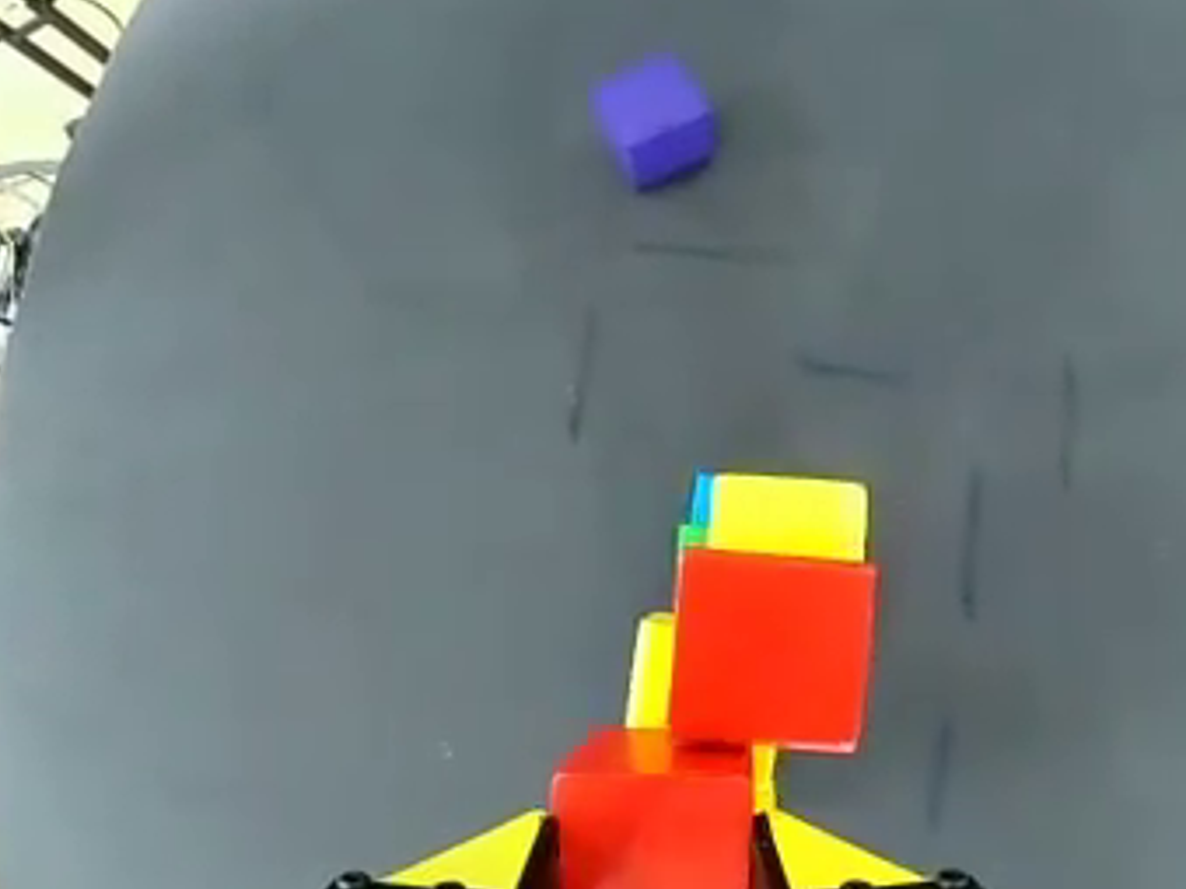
From the image, the width of the placed red cube at (771, 628) is estimated at 3.0 cm.
The placed red cube at (771, 628) and the purple cube at (652, 113) are 17.9 cm apart.
Of the placed red cube at (771, 628) and the purple cube at (652, 113), the shallower in depth is the placed red cube.
